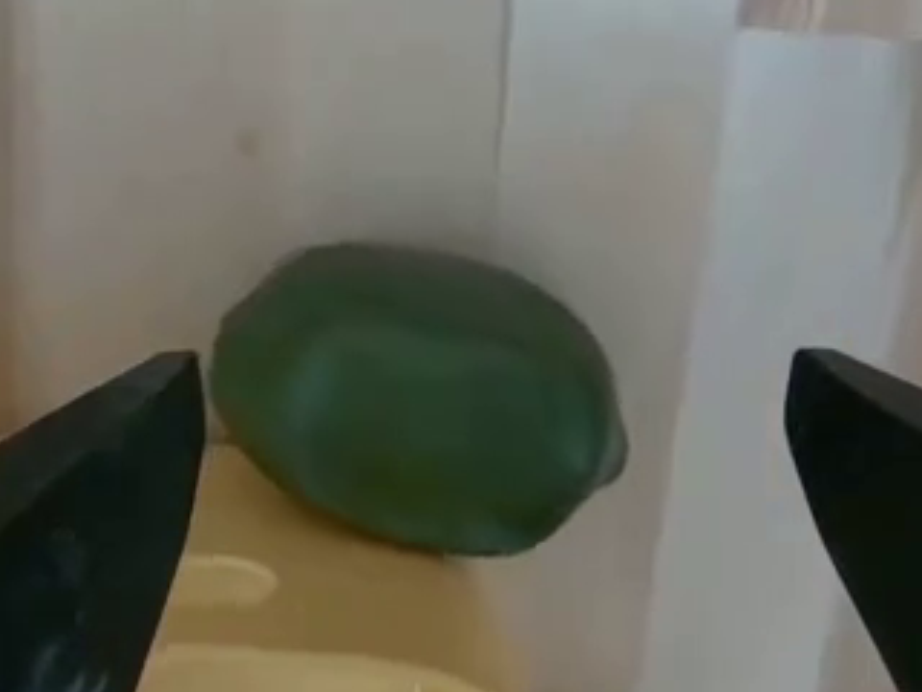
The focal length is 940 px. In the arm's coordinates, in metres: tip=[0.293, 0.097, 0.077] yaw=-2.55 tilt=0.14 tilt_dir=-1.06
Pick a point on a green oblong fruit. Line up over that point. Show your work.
Green oblong fruit: at (413, 387)
Going straight down, the gripper lands at: (465, 266)
Offset right in the image ~ -0.009 m
Offset up in the image ~ -0.015 m
Image right, in the arm's axes = (cos(yaw), sin(yaw)) = (cos(-2.55), sin(-2.55)) = (-0.830, -0.558)
Image up, in the arm's axes = (-sin(yaw), cos(yaw)) = (0.558, -0.830)
Move = offset right * image right + offset up * image up = -0.009 * (-0.830, -0.558) + (-0.015) * (0.558, -0.830) = (-0.001, 0.017) m
Target = tip + move = (0.293, 0.097) + (-0.001, 0.017) = (0.292, 0.114) m
Length of the move = sqrt((-0.001)**2 + 0.017**2) = 0.017 m
Lined up to begin with (within 0.02 m)? 0.017 < 0.02, so yes
